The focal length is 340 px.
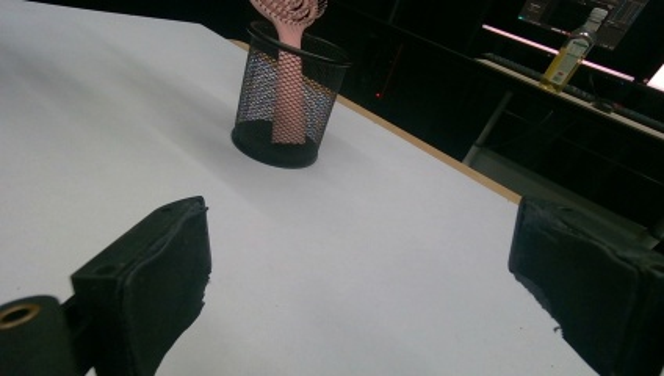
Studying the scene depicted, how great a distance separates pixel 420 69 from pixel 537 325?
5.631ft

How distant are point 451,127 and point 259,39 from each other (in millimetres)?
1611

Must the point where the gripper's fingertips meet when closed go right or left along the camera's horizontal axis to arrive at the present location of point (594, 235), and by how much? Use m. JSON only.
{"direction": "right", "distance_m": 0.044}

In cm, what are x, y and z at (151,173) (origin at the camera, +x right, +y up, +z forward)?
(-12.4, 1.1, 23.4)

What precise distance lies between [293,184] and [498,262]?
0.185m

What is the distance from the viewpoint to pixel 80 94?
289mm

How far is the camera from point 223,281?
18.0 cm

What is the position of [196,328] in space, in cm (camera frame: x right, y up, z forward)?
(-6.1, -6.3, 15.4)

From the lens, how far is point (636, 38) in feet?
4.060

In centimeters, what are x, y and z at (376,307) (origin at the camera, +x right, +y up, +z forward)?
(2.7, -7.0, 19.9)

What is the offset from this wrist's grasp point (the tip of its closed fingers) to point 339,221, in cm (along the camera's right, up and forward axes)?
(-0.2, -1.7, 14.7)

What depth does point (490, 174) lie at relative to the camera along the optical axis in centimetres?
164.7

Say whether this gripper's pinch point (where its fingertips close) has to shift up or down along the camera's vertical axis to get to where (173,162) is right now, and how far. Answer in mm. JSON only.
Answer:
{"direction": "up", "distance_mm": 28}

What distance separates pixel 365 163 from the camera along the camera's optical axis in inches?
14.31

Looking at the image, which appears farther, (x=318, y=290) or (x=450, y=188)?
(x=450, y=188)

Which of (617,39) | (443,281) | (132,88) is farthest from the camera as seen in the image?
(617,39)

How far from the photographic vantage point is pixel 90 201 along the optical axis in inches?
7.68

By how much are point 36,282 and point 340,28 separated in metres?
1.726

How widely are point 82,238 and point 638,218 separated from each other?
192.9cm

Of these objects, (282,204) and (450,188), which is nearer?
(282,204)

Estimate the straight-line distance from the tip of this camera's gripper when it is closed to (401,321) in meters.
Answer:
0.113

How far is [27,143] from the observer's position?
8.59 inches

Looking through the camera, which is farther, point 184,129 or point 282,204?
point 184,129

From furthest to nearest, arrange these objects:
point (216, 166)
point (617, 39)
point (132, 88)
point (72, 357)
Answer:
point (617, 39), point (132, 88), point (216, 166), point (72, 357)

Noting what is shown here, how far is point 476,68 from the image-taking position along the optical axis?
3.422 ft

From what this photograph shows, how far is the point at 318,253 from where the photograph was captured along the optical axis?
22.3 centimetres

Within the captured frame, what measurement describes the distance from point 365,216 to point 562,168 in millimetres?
1642
